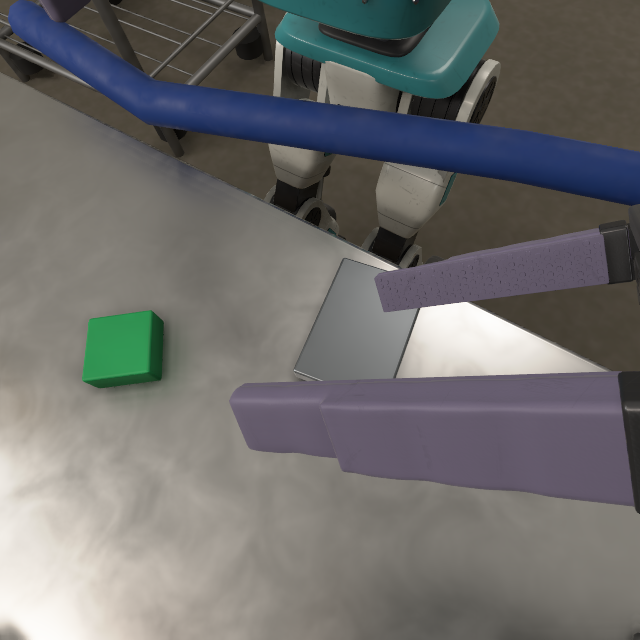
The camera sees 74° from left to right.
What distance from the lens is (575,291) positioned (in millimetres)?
1320

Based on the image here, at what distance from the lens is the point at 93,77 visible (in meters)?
0.506

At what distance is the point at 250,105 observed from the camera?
0.457m

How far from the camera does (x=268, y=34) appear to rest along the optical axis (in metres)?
1.773

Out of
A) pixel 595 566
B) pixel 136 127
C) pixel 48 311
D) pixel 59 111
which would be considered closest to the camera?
pixel 595 566

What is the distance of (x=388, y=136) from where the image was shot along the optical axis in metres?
0.436

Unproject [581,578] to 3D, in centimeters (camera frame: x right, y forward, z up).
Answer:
(20.1, 32.5, -19.8)

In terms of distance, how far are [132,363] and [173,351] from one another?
4.4cm

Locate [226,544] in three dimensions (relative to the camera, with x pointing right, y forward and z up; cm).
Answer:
(-7.8, 35.5, -18.8)

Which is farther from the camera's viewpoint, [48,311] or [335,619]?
[48,311]

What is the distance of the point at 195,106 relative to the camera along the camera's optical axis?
0.469m

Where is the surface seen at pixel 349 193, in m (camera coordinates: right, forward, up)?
(0.107, 1.542, 0.460)

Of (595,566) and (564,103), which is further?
(564,103)

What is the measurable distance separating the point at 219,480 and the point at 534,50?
82.60 inches

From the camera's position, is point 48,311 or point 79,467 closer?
point 79,467

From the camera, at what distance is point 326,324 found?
404mm

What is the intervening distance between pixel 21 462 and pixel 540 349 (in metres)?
0.498

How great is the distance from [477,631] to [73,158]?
662 mm

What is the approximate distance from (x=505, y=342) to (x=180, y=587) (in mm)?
355

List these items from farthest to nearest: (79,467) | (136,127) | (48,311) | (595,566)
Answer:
(136,127)
(48,311)
(79,467)
(595,566)

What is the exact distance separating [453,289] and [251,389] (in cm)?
14.1

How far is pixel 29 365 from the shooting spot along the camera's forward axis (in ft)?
1.431

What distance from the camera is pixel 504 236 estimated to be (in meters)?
1.418
